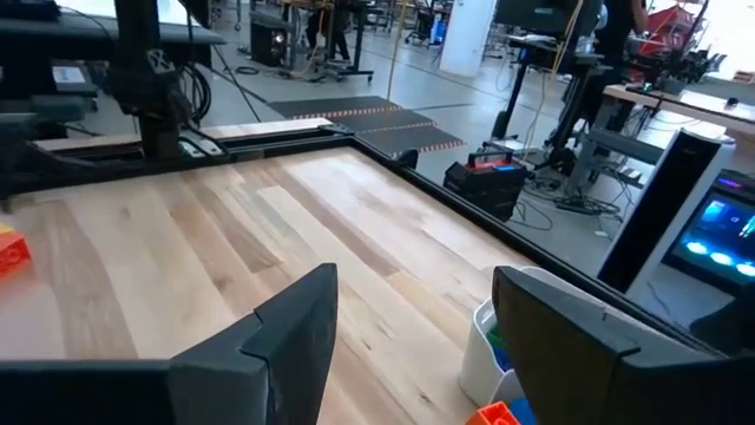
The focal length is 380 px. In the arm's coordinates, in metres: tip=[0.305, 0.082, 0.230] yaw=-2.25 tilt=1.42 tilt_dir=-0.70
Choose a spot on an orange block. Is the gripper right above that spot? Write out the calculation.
Orange block: at (497, 409)
Spot straight below the gripper: below the picture
Gap right in the picture ≈ 0.092 m
Gap up in the picture ≈ 0.078 m
Picture right, in the arm's axes = (cos(yaw), sin(yaw)) = (cos(-2.25), sin(-2.25)) = (-0.628, -0.778)
Picture up, in the arm's axes = (-sin(yaw), cos(yaw)) = (0.778, -0.628)
Move = gap right · picture right + gap up · picture up = 0.092 · (-0.628, -0.778) + 0.078 · (0.778, -0.628) = (0.003, -0.121) m
New position = tip + move = (0.305, 0.082) + (0.003, -0.121) = (0.308, -0.039) m
Length of the move = √(0.003² + (-0.121)²) = 0.121 m
Lined up (within 0.02 m)? 0.121 ≥ 0.02, so no
